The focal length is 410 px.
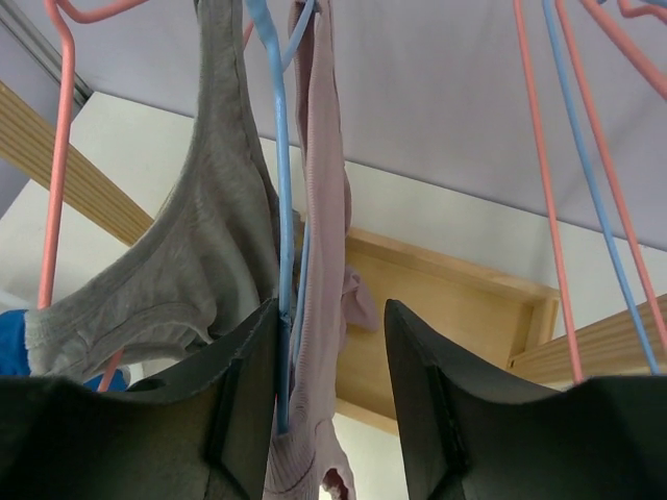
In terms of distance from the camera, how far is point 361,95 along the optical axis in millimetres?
527

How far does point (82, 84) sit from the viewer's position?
0.767 meters

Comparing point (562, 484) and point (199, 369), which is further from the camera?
point (199, 369)

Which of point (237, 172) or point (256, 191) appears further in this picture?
point (256, 191)

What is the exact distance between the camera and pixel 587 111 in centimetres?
41.9

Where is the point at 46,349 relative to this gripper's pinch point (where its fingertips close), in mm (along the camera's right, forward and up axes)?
(-116, 14, -19)

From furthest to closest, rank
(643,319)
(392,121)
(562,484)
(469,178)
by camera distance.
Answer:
(469,178)
(392,121)
(643,319)
(562,484)

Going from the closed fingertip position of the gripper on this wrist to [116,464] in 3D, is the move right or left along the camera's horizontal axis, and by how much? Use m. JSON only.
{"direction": "left", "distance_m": 0.021}

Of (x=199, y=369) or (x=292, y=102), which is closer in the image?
(x=199, y=369)

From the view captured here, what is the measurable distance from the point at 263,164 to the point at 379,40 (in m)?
0.209

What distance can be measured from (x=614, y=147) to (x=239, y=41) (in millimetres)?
421

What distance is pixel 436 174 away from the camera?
631 mm

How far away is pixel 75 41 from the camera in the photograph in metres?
0.650

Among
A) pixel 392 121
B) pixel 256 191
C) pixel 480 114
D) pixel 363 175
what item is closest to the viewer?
pixel 256 191

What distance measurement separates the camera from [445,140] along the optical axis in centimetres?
54.8

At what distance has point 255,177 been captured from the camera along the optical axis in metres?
0.338

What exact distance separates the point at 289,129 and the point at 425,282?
1.072 feet

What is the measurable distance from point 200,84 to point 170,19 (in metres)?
0.369

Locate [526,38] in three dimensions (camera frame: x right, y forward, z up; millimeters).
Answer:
(176, 376, 202)

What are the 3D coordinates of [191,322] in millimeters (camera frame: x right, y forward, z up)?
(-109, 303, -51)

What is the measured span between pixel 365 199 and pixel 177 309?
42.9 centimetres

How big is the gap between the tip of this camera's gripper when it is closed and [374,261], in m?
0.460

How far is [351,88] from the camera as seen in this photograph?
20.50 inches

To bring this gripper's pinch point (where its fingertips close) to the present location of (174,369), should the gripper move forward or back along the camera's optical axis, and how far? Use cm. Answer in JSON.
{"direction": "back", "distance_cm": 6.4}

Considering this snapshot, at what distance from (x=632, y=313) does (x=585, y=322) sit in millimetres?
317

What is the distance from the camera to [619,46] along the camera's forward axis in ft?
1.157

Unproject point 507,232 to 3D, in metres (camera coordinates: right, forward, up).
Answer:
(0.256, 0.616, 0.033)
